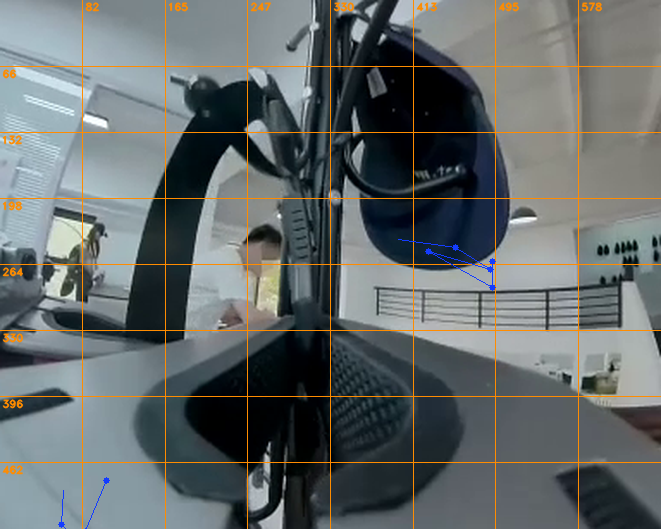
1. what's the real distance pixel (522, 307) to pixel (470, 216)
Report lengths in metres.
approximately 6.337 m
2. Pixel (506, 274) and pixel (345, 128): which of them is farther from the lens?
pixel (506, 274)
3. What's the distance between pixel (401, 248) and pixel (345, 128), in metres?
approximately 0.126 m
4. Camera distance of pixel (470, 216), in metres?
approximately 0.210 m
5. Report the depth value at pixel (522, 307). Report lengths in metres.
approximately 5.068 m
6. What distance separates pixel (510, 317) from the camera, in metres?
approximately 5.237 m
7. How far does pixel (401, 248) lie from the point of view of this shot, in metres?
approximately 0.246 m
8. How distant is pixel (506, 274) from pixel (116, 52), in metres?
approximately 6.996 m
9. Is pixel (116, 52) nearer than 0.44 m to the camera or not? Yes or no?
no
